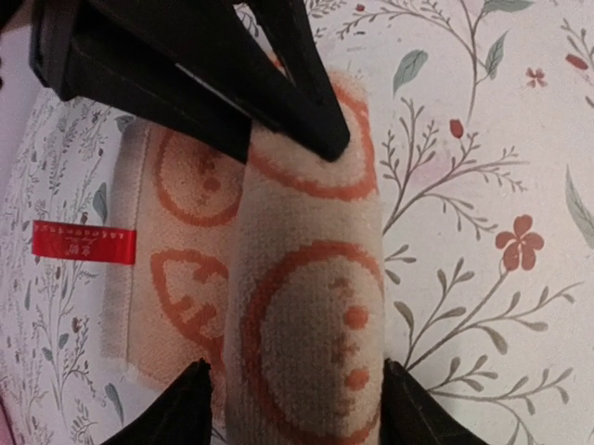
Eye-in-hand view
Question: Depth to the spot at x=321, y=141, please. Tell me briefly.
Answer: About 0.081 m.

Question: Does the spot at x=210, y=265 lie beyond 0.05 m of the camera? (Y/N)
Answer: Y

Question: please estimate depth for the spot at x=151, y=350
Tell me briefly.
Answer: Approximately 0.124 m.

Question: What distance is there between the spot at x=210, y=265 and the spot at x=278, y=195? Tell me briefly.
Answer: About 0.059 m, straight-line.

Question: Tell me the distance from the viewpoint to the spot at x=405, y=345. Tell me briefly.
Answer: Close to 0.096 m.

